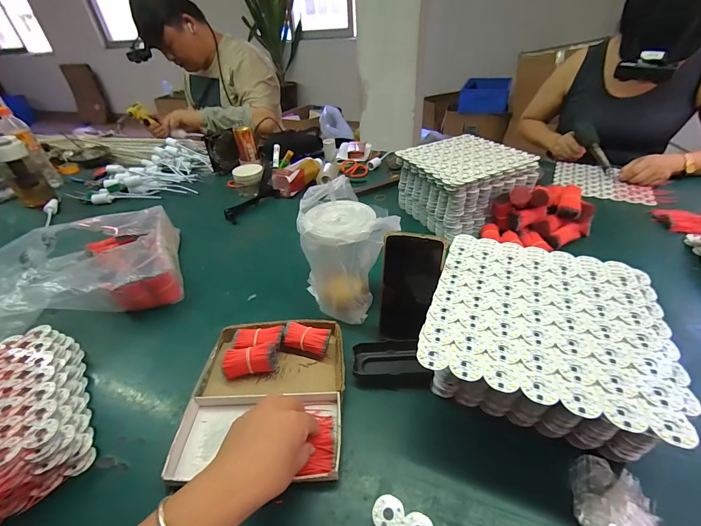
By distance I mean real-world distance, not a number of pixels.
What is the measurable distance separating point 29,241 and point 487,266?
840 millimetres

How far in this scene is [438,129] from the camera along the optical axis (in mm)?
2426

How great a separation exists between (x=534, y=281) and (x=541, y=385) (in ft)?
0.47

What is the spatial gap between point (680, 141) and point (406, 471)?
1.14m

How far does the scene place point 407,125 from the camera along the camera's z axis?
6.043 feet

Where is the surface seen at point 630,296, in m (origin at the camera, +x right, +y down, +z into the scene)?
(0.310, 0.037, 0.358)

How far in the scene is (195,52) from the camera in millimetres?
1065

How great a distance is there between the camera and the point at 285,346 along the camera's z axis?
0.47 meters

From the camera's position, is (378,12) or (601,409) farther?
(378,12)

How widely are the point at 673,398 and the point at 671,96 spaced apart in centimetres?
92.9

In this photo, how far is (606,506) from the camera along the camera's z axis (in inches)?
11.57

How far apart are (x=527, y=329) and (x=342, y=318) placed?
0.26 metres

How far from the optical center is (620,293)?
1.185 ft

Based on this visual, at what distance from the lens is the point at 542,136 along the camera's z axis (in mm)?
976

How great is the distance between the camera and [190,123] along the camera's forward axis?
1.10 meters

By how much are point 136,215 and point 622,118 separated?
125.6 centimetres

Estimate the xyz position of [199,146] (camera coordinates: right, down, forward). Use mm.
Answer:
(-537, -414, 1149)

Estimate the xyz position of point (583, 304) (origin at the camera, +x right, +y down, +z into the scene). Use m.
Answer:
(0.255, 0.045, 0.353)

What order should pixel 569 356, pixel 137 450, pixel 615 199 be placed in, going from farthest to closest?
1. pixel 615 199
2. pixel 137 450
3. pixel 569 356

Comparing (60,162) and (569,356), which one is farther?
(60,162)

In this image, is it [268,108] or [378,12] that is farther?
[378,12]

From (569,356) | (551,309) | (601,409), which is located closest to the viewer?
(601,409)

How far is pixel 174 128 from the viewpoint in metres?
1.05
